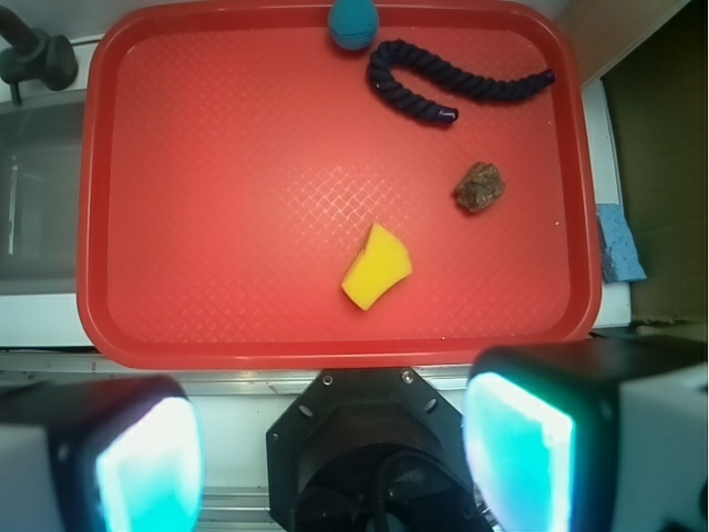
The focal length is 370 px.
depth of the surface at (199, 128)
Answer in inches. Just the number. -> 11.8
Checking: how far is the surface at (585, 58) from the surface at (201, 346)? Answer in inches. Just the number. -> 15.5
Depth reading at the surface at (305, 328)? Answer in inches. Just the number. -> 11.4
How far would I have to move to get from the surface at (199, 128) to the surface at (305, 328) in a straight line? Answer in inches. Just the number. -> 7.4
Depth estimate for the surface at (362, 298), please. Answer in inches. Just the number. -> 10.4
